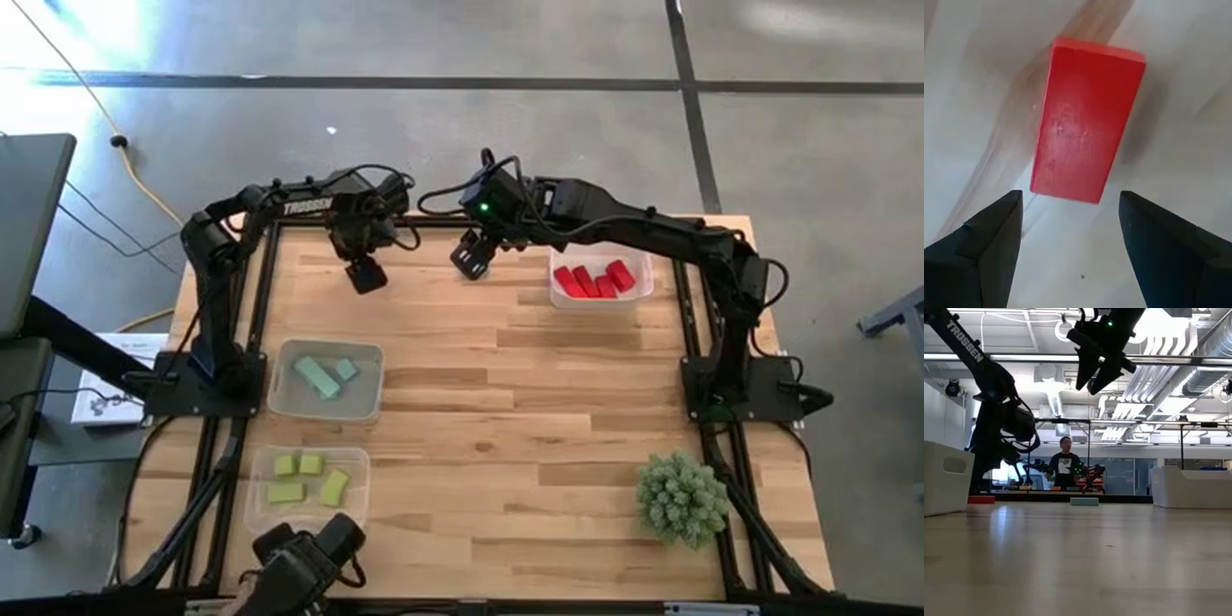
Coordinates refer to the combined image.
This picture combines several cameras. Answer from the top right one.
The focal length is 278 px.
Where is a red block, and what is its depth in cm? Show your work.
Pixel: (1087, 120)
Endpoints: (1042, 114), (1124, 128)
Apparent size = √((1124 - 1042)² + (128 - 114)²) = 83 px
Real size ≈ 2.9 cm
Distance = focal length × real size / apparent size = 278 × 2.9 / 83 = 9.7 cm
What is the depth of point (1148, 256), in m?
0.08
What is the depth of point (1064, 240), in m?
0.15
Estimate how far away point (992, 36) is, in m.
0.10
